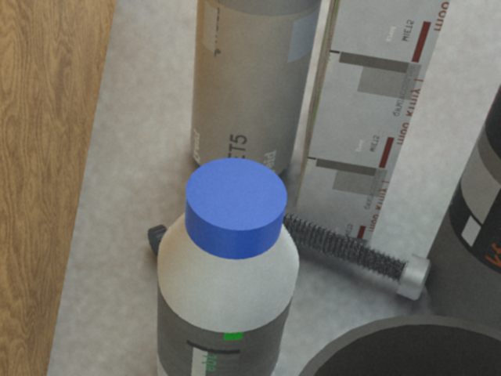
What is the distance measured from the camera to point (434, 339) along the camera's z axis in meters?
0.191

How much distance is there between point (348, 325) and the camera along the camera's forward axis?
11.62 inches

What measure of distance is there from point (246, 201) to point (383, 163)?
10.7 cm

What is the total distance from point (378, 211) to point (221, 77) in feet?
0.301

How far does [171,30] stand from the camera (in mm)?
440

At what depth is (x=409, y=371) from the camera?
7.99 inches

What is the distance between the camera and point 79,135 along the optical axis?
323 millimetres

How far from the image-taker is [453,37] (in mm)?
466

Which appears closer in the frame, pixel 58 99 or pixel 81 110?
pixel 58 99

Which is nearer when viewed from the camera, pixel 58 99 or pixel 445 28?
pixel 58 99

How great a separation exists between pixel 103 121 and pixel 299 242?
0.129 meters

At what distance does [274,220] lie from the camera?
0.202m

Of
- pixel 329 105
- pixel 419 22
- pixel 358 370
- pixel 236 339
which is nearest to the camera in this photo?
pixel 358 370

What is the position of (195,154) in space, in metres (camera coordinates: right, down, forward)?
(-0.027, -0.017, 0.349)

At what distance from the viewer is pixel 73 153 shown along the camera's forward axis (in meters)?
0.309

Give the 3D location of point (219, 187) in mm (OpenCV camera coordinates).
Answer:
(-9, 0, 209)

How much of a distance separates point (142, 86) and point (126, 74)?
0.048 ft
